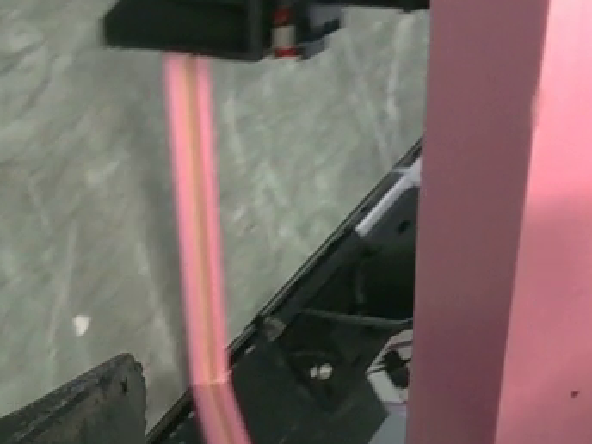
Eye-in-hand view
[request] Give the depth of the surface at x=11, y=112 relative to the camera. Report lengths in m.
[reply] 0.399
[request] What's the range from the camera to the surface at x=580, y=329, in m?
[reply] 0.068
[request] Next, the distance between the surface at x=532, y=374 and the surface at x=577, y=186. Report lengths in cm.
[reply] 1.8
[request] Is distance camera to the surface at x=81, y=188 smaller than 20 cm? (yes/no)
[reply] No.
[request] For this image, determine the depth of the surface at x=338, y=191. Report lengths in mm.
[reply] 556
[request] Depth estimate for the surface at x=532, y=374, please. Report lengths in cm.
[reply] 6.7
